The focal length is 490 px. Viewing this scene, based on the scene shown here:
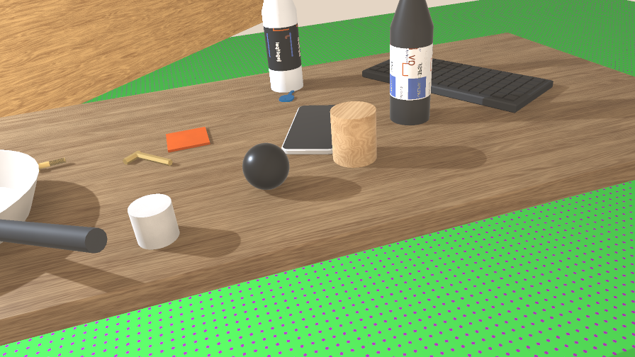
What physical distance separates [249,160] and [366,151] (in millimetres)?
152

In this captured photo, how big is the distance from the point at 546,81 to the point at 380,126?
0.30 meters

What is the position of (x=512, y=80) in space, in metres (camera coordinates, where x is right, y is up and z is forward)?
(0.321, 0.162, 0.813)

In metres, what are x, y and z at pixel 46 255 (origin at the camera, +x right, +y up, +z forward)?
(-0.286, -0.081, 0.520)

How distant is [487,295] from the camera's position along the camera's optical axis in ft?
5.46

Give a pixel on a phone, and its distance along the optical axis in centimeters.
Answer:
[310, 132], 71.8 centimeters

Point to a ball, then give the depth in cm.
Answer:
[266,166], 56.6 cm

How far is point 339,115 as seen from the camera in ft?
2.01

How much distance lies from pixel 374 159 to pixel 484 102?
0.24 metres

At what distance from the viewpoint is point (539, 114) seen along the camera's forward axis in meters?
0.73

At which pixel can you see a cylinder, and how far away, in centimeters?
(353,134), 61.0 centimeters

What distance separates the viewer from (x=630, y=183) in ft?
7.15

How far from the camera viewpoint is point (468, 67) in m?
0.88

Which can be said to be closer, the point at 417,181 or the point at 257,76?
the point at 417,181

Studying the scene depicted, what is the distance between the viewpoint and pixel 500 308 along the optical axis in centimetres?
160.9

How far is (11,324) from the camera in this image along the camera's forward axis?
446 millimetres

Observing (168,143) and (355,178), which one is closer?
(355,178)

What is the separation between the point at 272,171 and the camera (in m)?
0.57

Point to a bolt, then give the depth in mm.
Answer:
(51, 163), 693 mm

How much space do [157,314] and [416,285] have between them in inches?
35.62

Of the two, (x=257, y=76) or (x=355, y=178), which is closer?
(x=355, y=178)
